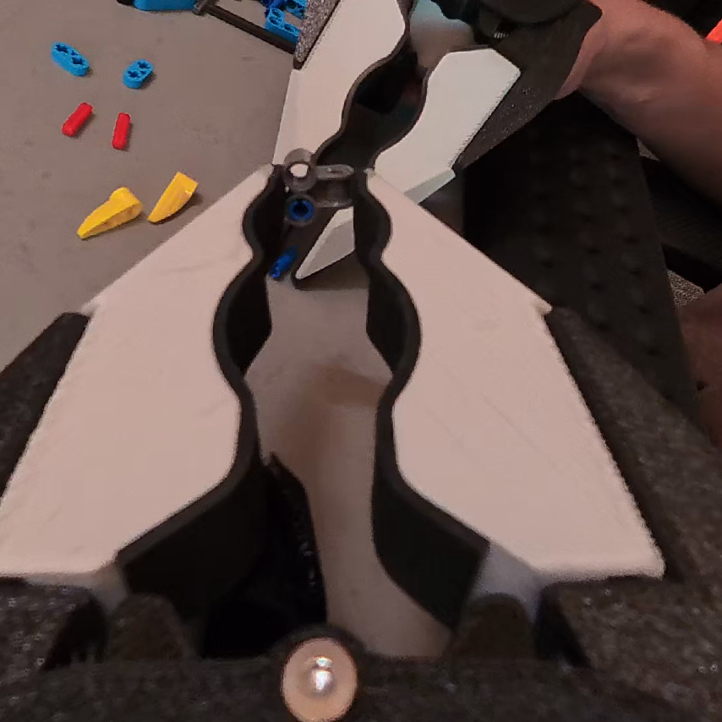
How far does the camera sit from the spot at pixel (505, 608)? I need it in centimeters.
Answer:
6.5 cm or so.
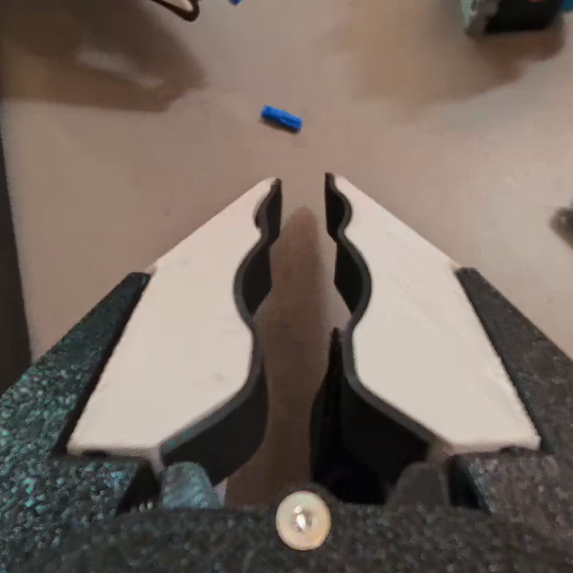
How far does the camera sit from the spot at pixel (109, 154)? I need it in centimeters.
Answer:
17.5 cm or so.
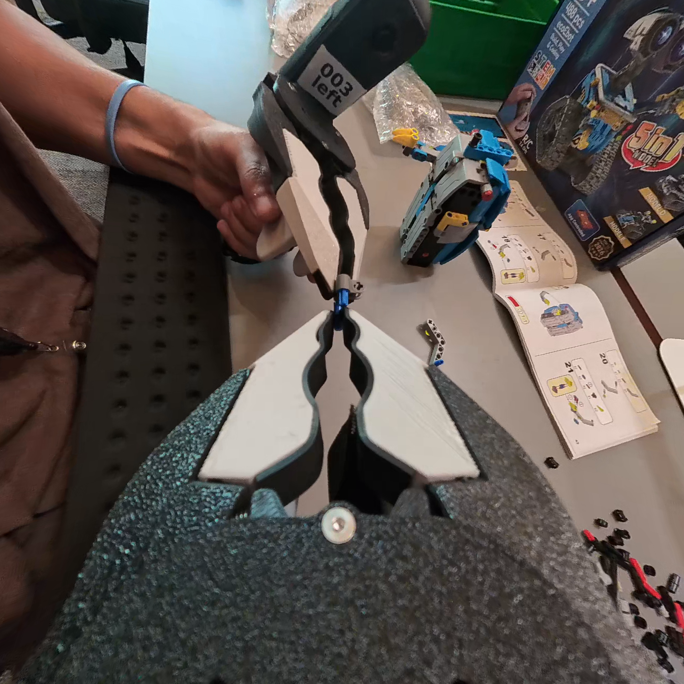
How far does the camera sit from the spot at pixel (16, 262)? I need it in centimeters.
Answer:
22.8 cm or so.
